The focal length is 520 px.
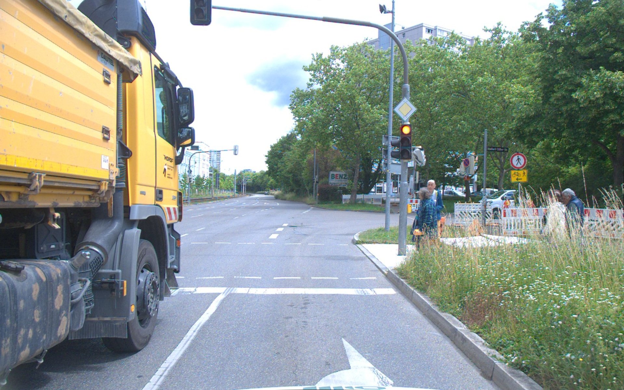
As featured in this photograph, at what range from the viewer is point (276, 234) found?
62.4 ft

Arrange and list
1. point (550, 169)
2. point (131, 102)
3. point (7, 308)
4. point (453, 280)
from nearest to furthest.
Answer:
point (7, 308) → point (131, 102) → point (453, 280) → point (550, 169)

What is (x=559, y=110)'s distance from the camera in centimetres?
1984

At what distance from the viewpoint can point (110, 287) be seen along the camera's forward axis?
4416 millimetres

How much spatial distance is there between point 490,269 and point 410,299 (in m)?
1.35

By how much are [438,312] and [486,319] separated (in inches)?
31.6

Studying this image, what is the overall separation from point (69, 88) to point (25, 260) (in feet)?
3.89

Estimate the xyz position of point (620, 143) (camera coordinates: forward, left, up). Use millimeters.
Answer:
(20322, -11746, 1775)

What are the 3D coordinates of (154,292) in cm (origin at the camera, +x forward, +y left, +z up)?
(513, 159, -94)

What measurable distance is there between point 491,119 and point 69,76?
4056cm

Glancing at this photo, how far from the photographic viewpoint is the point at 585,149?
21.5 metres

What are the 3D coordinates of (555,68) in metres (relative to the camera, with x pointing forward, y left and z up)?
(19.56, -8.89, 4.38)

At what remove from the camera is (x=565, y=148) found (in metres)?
24.4

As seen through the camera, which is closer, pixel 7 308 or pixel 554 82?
pixel 7 308

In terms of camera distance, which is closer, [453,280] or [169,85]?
[169,85]

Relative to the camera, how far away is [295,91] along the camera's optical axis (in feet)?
164

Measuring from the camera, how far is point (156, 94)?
5273 mm

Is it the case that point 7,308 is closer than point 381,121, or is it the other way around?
point 7,308

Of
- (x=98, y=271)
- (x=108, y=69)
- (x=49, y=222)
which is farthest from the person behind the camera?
(x=98, y=271)

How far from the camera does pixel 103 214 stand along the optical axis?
4523 millimetres

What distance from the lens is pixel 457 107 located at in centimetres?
4666

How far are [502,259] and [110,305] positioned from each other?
5.07 meters

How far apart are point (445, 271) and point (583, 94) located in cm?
1310
